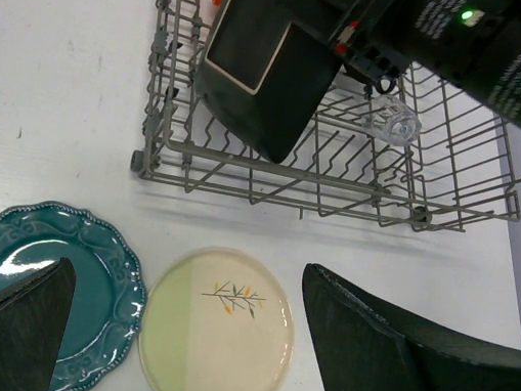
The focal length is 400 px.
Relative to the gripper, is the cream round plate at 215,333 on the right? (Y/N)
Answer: Y.
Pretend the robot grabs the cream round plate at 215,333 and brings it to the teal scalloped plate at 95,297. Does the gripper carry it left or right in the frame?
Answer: Left.
